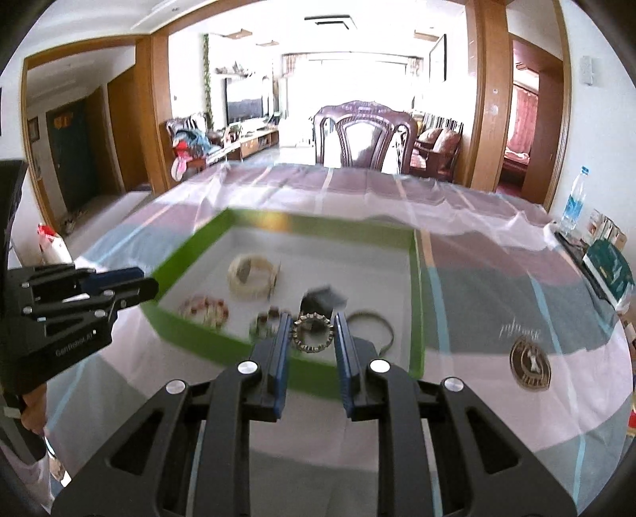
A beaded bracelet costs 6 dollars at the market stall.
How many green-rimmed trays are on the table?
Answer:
Just one
Is the surface at (107, 249) or the surface at (438, 101) the nearer one?
Answer:
surface at (107, 249)
Looking at this photo, would you say the surface at (131, 206) is nearer to the camera than the wooden chair at (366, 139)?
Answer:
No.
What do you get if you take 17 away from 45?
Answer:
Taking 17 away from 45 leaves 28.
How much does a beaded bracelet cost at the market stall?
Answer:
A beaded bracelet costs 6 dollars there.
Now find how far the surface at (107, 249) is from the wooden chair at (366, 139). I need it in cm. Just the number.
Answer:
99.5
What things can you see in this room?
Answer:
Bracelets, a tray, a table, chairs, a bottle and a television
Using depth, how far is the surface at (131, 206) from the surface at (506, 199)? I need it in cm. Just the number.
Answer:
369.7
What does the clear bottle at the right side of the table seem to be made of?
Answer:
Plastic
